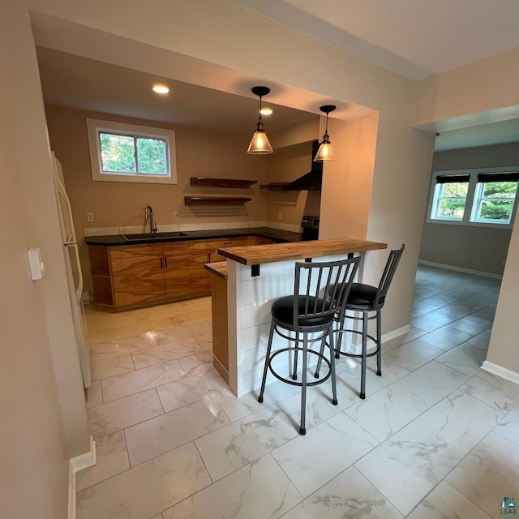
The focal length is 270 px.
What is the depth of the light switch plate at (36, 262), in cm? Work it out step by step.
Edge pixels: (33, 248), (39, 280)
Actual span ~ 13.3 cm
Span in the image = sqrt((39 - 33)**2 + (280 - 248)**2) = 33 px
Distance = focal length * actual span / span in the image = 270 * 13.3 / 33 = 108.8 cm
